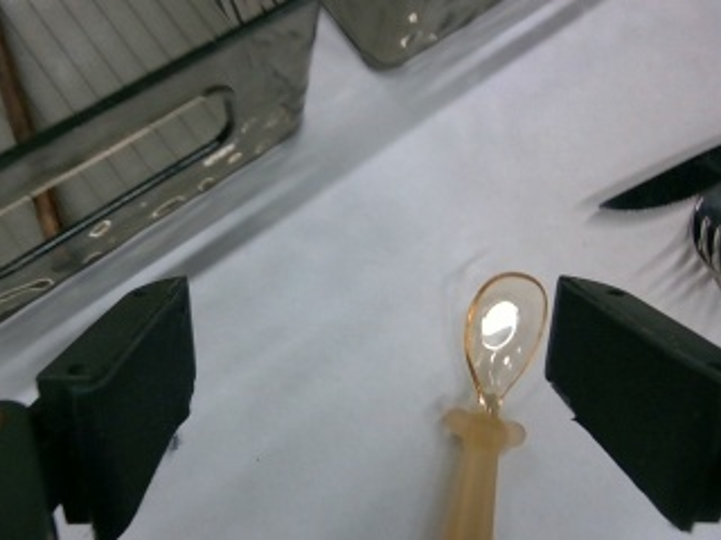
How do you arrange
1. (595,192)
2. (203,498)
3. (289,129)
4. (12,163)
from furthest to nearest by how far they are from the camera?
1. (595,192)
2. (289,129)
3. (203,498)
4. (12,163)

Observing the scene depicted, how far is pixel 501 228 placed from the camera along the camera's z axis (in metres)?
0.194

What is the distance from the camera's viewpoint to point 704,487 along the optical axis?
0.063 meters

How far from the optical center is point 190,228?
17.4 cm

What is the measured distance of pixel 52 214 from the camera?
0.521 ft

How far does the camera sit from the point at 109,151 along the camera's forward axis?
4.46 inches

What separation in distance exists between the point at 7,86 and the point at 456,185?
16.8 centimetres

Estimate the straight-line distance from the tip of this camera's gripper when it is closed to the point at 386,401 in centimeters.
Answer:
7.2

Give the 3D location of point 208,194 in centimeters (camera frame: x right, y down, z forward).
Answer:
(-5.6, -2.8, 17.8)

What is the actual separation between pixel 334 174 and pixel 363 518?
0.406 ft

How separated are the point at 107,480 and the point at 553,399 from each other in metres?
0.161

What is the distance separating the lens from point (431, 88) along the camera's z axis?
7.96 inches

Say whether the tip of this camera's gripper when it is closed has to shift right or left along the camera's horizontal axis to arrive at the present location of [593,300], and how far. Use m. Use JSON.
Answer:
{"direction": "right", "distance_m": 0.033}

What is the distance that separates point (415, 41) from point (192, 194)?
0.101 m

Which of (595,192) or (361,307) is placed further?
(595,192)

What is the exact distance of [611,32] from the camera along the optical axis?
0.727 feet

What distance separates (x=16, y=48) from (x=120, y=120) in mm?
114

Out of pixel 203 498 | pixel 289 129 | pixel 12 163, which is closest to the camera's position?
pixel 12 163

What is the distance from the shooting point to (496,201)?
0.196 m

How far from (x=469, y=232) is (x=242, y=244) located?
87mm

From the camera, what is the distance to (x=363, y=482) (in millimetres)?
167

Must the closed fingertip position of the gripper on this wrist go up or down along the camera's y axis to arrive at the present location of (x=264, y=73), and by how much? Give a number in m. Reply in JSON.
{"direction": "up", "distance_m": 0.061}

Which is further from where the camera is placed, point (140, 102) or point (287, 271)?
point (287, 271)

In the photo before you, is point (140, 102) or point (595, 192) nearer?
point (140, 102)

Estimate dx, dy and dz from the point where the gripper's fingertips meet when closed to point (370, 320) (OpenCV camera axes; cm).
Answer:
(0.0, 1.1, 6.5)

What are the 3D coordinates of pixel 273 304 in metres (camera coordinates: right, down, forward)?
(-0.031, 0.013, 0.174)

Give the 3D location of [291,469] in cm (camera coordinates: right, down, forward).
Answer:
(-2.3, 6.8, 16.4)
